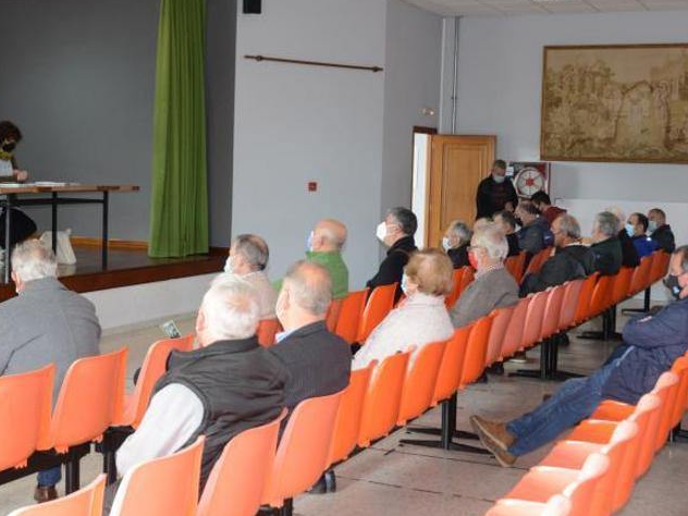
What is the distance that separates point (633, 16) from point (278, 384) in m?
11.8

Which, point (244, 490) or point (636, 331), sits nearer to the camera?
point (244, 490)

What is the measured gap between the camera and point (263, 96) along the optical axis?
40.7 ft

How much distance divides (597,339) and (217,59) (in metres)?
5.63

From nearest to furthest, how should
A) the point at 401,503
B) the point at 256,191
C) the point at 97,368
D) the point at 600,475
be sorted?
the point at 600,475, the point at 97,368, the point at 401,503, the point at 256,191

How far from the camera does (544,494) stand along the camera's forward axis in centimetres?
356

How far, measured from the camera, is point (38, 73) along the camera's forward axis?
1386cm

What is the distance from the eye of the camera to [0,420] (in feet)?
12.2

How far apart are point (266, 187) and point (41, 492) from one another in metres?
8.12

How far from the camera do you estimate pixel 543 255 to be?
10708 millimetres

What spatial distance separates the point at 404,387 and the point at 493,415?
89.1 inches

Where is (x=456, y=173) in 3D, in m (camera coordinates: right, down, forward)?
(1.51, -1.14, 14.69)

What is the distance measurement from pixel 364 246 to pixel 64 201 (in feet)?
15.0

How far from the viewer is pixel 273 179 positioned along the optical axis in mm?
12568

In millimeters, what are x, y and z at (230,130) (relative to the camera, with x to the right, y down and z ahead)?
(-1346, -1514, 12792)

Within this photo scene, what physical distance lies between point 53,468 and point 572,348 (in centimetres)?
599

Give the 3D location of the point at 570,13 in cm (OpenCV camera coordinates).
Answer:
(294, -317, 1423)

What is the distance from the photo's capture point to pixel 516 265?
397 inches

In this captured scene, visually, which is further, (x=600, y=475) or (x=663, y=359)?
(x=663, y=359)

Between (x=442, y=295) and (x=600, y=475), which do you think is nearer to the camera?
(x=600, y=475)

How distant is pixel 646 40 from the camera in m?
14.0

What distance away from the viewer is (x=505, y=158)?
48.5ft

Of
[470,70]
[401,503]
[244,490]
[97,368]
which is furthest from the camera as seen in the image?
[470,70]
